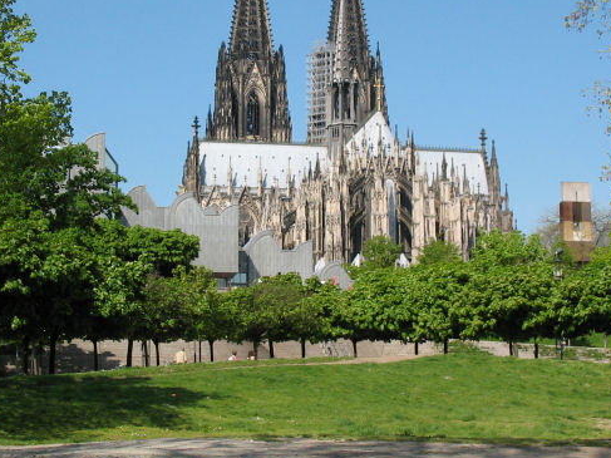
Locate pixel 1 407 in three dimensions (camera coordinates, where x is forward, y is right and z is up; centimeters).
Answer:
(2284, -703, -412)

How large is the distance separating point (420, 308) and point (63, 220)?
2369cm

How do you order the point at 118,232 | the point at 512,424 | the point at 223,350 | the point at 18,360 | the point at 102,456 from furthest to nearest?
the point at 223,350, the point at 18,360, the point at 118,232, the point at 512,424, the point at 102,456

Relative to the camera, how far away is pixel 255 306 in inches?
1980

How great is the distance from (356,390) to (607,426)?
31.1ft

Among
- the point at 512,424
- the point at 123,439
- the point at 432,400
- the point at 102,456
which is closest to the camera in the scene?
the point at 102,456

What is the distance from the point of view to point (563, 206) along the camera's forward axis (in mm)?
53116

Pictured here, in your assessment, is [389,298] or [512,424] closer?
[512,424]

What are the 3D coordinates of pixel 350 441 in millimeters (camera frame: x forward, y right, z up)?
(16476, 747, -3515)

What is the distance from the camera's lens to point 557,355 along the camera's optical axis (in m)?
58.2

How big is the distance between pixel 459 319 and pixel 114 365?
23.2m

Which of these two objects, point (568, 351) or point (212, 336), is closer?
point (212, 336)

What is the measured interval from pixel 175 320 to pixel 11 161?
25234 mm

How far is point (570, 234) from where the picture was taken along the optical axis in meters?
54.1

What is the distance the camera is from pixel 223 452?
14174mm

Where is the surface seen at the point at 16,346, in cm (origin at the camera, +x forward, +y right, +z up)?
(5596, -1639, -669)

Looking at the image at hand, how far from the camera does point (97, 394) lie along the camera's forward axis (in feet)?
84.3

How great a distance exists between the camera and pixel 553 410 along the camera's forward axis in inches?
1078

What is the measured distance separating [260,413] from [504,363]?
15.6 metres

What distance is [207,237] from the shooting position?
7783 centimetres

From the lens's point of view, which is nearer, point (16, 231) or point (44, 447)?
point (44, 447)

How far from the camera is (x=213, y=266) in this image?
7715 cm

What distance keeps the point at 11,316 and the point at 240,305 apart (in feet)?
68.2
